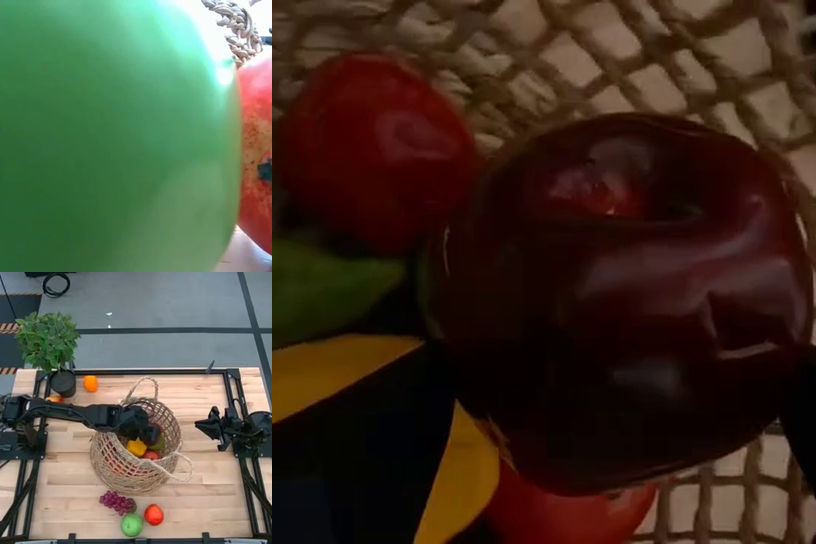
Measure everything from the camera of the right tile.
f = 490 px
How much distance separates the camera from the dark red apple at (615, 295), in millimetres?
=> approx. 76 millimetres
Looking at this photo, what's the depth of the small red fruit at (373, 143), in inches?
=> approx. 5.9 inches
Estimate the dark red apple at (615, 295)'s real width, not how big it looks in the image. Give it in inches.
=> approx. 2.6 inches
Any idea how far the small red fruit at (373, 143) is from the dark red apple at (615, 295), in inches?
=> approx. 4.3 inches
